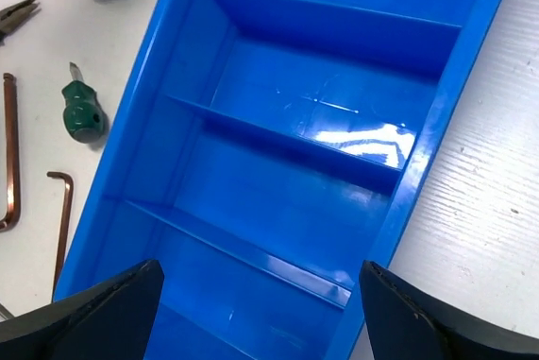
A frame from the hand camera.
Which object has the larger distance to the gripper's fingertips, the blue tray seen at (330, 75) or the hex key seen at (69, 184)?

the hex key

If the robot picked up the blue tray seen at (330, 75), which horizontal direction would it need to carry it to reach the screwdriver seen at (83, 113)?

left

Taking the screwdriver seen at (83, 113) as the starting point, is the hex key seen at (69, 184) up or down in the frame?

down

